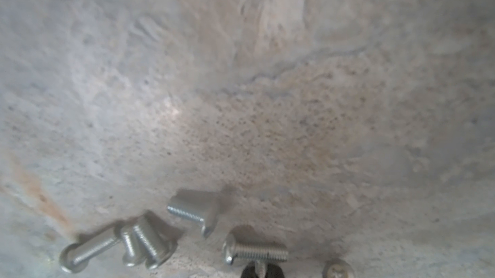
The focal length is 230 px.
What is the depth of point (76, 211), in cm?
7.9
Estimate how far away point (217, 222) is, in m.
0.077
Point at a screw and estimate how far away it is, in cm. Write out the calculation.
Position in the image: (76, 256)
Opposite edges: (61, 268), (116, 227)
Apparent size = sqrt((116 - 61)^2 + (268 - 227)^2) = 69 px
Actual size: about 2.4 cm
Distance = focal length * actual size / apparent size = 230 * 2.4 / 69 = 8.0 cm
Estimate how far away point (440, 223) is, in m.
0.081
